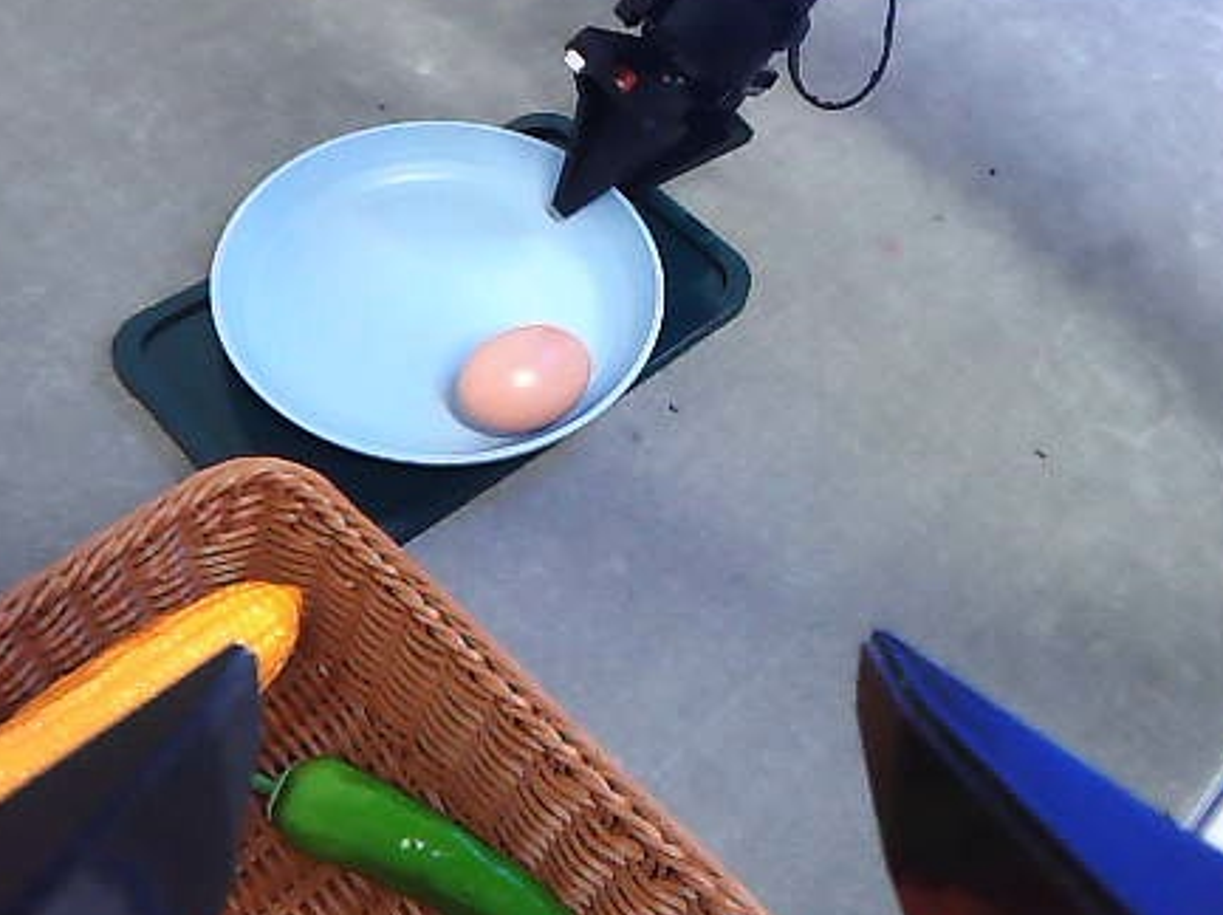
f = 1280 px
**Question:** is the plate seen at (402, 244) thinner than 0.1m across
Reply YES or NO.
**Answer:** NO

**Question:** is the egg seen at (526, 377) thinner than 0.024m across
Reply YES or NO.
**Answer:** NO

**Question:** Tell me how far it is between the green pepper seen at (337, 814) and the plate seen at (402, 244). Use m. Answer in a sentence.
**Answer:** The estimated distance from the plate seen at (402, 244) to the green pepper seen at (337, 814) is 0.294m.

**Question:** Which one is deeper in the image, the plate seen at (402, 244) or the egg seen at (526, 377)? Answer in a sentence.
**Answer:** Measured from the camera, the farther of the egg seen at (526, 377) and the plate seen at (402, 244) is the plate.

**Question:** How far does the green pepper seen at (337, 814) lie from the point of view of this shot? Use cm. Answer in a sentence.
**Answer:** The green pepper seen at (337, 814) is at a depth of 41.2cm.

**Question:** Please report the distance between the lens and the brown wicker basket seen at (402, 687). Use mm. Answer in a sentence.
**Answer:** The camera is separated from the brown wicker basket seen at (402, 687) by 453mm.

